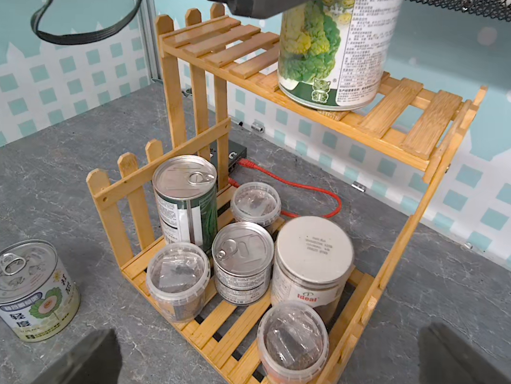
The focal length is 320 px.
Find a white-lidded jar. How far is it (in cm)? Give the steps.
Position in the image: (314, 248)
Opposite edges: (298, 300), (326, 219)
Span in pixels = √((326 - 298)² + (300 - 219)²) = 86 px
Actual span ≈ 9.2 cm
Distance from the camera = focal length · actual span / span in pixels = 320 · 9.2 / 86 = 34.2 cm
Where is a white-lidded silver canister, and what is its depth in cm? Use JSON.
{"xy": [244, 244], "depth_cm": 40.1}
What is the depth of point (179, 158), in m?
0.414
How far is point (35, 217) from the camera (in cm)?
50.8
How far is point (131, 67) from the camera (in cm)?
84.4
